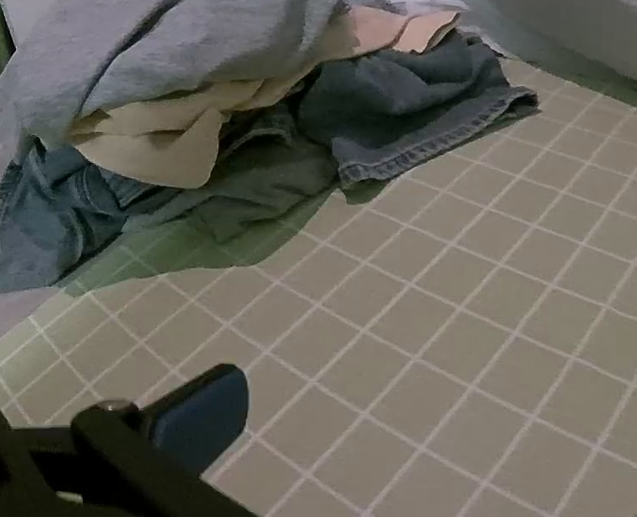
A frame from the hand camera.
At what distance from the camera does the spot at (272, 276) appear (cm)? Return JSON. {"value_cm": 42.3}
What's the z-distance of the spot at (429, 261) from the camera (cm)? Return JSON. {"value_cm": 40.6}
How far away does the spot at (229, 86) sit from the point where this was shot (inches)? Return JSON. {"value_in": 15.9}
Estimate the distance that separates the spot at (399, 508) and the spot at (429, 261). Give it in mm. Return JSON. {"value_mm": 174}
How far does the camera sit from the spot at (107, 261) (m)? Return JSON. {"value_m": 0.467}
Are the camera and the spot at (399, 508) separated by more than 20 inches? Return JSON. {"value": false}
